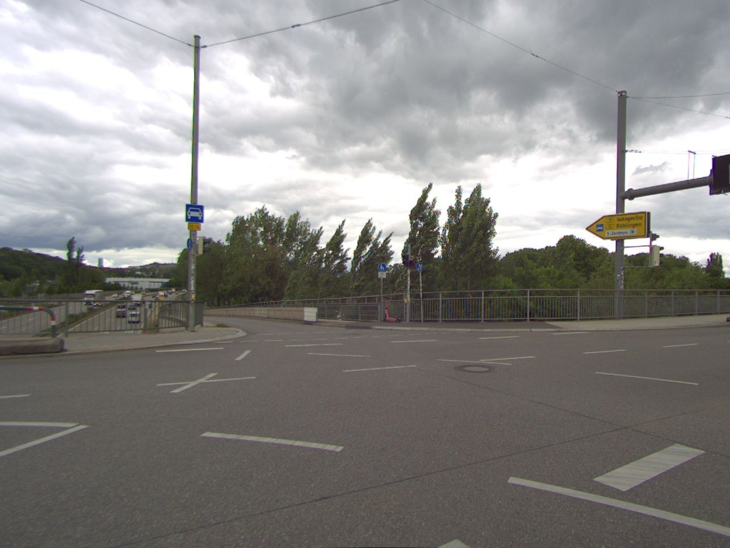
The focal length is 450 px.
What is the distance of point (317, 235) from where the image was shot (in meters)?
40.6

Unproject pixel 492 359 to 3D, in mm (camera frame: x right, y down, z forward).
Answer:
(2628, 1690, 9099)

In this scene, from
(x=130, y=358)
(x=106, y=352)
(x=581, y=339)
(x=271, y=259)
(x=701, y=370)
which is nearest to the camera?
(x=701, y=370)

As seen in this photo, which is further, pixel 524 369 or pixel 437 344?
pixel 437 344

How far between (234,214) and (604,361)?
76.2m

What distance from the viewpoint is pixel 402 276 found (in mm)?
24478

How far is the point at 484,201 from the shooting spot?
20826 mm

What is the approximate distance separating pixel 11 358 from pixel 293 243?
6729cm

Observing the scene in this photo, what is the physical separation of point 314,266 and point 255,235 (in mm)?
34712

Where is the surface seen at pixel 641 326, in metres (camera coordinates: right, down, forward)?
(10.17, 1.84, 16.09)

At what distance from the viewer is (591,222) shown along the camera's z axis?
21286mm

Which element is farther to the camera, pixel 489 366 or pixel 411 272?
pixel 411 272

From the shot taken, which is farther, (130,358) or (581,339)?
(581,339)

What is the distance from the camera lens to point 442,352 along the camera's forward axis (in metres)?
10.1

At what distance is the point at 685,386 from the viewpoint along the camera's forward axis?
6692 mm

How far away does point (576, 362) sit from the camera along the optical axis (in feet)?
28.5

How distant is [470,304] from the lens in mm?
20974

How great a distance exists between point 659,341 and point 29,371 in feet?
47.6

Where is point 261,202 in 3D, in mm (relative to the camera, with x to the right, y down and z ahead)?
(-16956, -11215, 74928)

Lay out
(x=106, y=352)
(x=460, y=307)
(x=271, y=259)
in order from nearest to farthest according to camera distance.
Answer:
(x=106, y=352) → (x=460, y=307) → (x=271, y=259)

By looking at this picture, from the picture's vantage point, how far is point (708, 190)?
17.5 meters

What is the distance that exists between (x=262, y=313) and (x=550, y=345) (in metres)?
27.5

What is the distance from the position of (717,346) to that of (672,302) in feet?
43.0
